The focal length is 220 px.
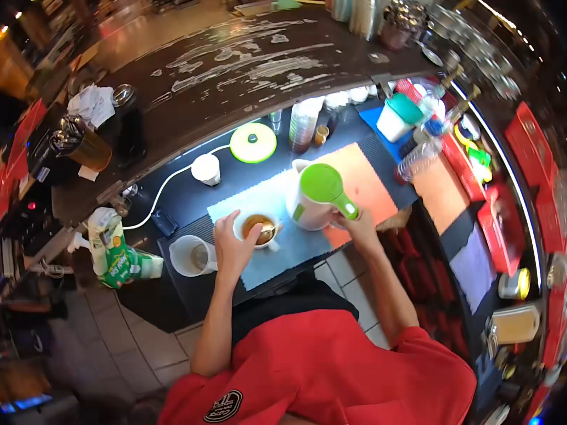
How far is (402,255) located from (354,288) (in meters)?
0.420

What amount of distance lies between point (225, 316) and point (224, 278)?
3.07 inches

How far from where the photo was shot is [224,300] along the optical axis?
0.370m

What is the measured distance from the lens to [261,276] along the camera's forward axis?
0.624 m

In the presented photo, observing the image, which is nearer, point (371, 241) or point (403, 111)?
point (371, 241)

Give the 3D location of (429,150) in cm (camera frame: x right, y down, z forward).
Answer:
(44.2, -18.8, 53.2)

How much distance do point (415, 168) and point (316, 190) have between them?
0.482 m

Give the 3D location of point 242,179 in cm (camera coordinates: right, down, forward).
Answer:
(-13.6, -11.1, 71.4)

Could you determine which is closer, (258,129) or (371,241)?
(371,241)

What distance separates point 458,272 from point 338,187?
69.1cm

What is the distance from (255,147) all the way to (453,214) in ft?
2.854

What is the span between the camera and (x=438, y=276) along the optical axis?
847 mm

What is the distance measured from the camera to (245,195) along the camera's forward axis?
2.243 feet

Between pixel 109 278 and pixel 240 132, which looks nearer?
pixel 109 278

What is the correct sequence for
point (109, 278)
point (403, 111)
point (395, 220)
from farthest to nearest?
point (395, 220)
point (403, 111)
point (109, 278)

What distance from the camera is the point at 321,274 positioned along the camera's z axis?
1486 millimetres

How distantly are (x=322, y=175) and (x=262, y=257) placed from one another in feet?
1.051

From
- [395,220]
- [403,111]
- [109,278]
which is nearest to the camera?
[109,278]

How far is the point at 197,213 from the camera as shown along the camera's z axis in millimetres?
666

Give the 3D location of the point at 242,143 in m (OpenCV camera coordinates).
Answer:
(-0.139, -0.238, 0.720)

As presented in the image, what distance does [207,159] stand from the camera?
2.048ft

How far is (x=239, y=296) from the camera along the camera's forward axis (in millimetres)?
610

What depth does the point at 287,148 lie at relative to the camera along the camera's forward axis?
75.6cm
